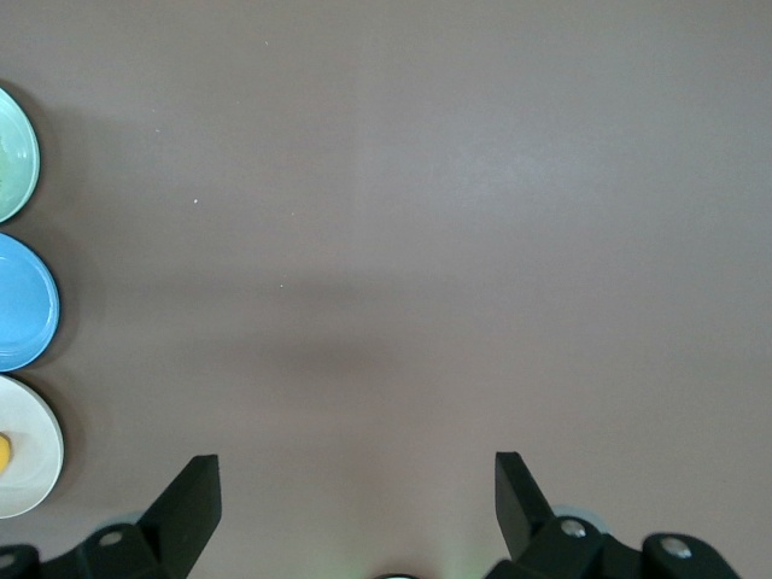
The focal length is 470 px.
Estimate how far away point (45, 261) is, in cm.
64.8
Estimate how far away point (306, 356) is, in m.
0.65
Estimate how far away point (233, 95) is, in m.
0.60
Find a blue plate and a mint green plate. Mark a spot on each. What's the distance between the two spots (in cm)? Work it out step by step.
Blue plate: pixel (28, 288), depth ≈ 64.0 cm
Mint green plate: pixel (19, 153), depth ≈ 59.9 cm
Difference in the image plane ≈ 17.6 cm
Depth difference = 64.0 − 59.9 = 4.1 cm
Distance = √(difference in the image plane² + depth difference²) = √(17.6² + 4.1²) = 18.1 cm
